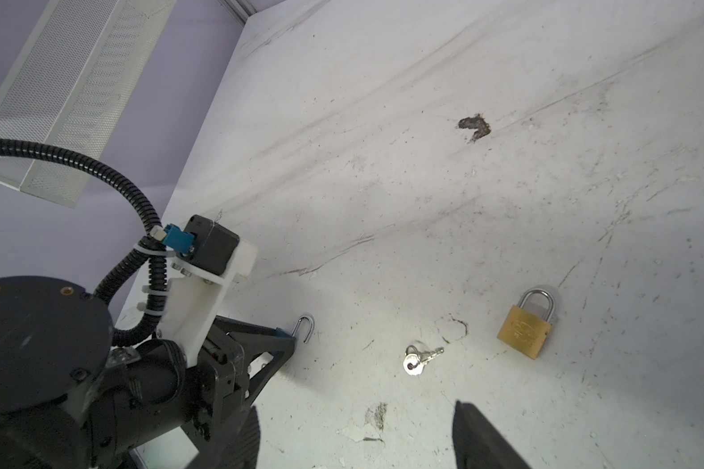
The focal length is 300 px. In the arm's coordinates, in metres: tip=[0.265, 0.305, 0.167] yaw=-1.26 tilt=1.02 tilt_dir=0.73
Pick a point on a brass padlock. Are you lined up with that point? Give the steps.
Brass padlock: pixel (524, 330)
Going straight down, the gripper lands at: (466, 404)
Error right in the image ≈ 0.046 m
Error up in the image ≈ 0.042 m
Image right, in the arm's axes = (cos(yaw), sin(yaw)) = (cos(-1.26), sin(-1.26)) = (0.306, -0.952)
Image up, in the arm's axes = (-sin(yaw), cos(yaw)) = (0.952, 0.306)
Move = error right × image right + error up × image up = 0.046 × (0.306, -0.952) + 0.042 × (0.952, 0.306) = (0.054, -0.031) m
Goal = tip + move = (0.265, 0.305) + (0.054, -0.031) = (0.319, 0.274) m
Length of the move = √(0.054² + (-0.031)²) = 0.062 m
Lined up (within 0.02 m)? 0.062 ≥ 0.02, so no
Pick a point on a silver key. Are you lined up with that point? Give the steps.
Silver key: pixel (415, 361)
Going straight down, the gripper lands at: (466, 404)
Error right in the image ≈ -0.034 m
Error up in the image ≈ 0.028 m
Image right, in the arm's axes = (cos(yaw), sin(yaw)) = (cos(-1.26), sin(-1.26)) = (0.306, -0.952)
Image up, in the arm's axes = (-sin(yaw), cos(yaw)) = (0.952, 0.306)
Move = error right × image right + error up × image up = -0.034 × (0.306, -0.952) + 0.028 × (0.952, 0.306) = (0.016, 0.041) m
Goal = tip + move = (0.265, 0.305) + (0.016, 0.041) = (0.281, 0.346) m
Length of the move = √(0.016² + 0.041²) = 0.044 m
Lined up (within 0.02 m)? 0.044 ≥ 0.02, so no
